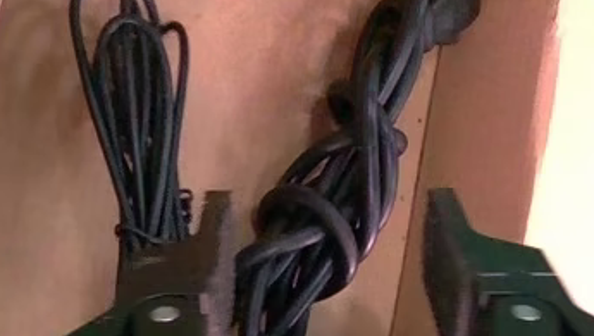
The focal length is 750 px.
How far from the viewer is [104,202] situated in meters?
0.219

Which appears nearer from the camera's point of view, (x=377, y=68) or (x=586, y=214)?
(x=377, y=68)

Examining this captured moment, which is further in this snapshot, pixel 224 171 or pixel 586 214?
pixel 586 214

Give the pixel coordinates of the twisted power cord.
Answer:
[327,193]

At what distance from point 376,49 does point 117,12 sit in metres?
0.087

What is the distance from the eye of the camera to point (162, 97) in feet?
0.682

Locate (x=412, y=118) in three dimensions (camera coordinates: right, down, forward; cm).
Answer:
(4.4, -1.9, 28.9)

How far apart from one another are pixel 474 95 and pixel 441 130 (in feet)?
0.058

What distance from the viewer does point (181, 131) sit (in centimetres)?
23.3

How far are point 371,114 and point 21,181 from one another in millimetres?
107

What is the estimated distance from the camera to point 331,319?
10.32 inches

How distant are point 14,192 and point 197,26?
0.076 meters

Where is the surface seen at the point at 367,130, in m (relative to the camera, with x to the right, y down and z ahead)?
(0.022, -0.012, 0.239)

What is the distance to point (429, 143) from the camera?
0.291 meters

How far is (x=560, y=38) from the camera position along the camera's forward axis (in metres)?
0.277

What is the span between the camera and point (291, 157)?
0.256 metres

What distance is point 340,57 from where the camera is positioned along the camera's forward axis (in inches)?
10.59
